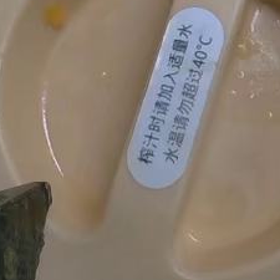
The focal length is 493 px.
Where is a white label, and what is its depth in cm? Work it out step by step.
Position in the image: (176, 98)
Edges: (147, 187), (204, 8)
Size in the image = sqrt((204 - 147)^2 + (187 - 8)^2) = 188 px
True size: about 4.0 cm
Distance = focal length * true size / size in the image = 493 * 4.0 / 188 = 10.5 cm
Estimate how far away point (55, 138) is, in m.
0.117
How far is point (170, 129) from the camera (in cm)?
10.0
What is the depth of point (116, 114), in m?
0.116
